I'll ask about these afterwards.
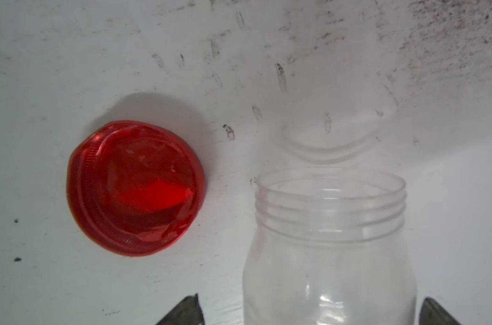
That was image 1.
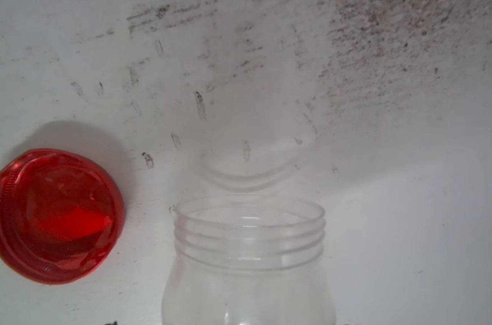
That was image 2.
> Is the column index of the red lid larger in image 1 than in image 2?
yes
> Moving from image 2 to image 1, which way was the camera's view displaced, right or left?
left
